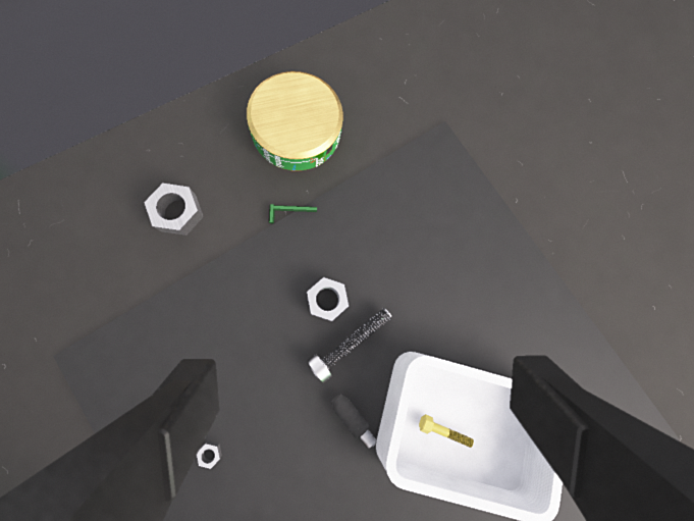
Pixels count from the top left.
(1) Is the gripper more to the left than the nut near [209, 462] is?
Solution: no
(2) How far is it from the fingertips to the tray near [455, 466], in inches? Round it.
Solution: 11 in
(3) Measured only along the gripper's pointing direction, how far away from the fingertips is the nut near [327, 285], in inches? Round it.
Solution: 9 in
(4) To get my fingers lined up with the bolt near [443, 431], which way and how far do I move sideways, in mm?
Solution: right by 78 mm
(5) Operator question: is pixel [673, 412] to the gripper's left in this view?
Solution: no
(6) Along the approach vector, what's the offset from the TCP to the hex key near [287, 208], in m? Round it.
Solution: 0.26 m
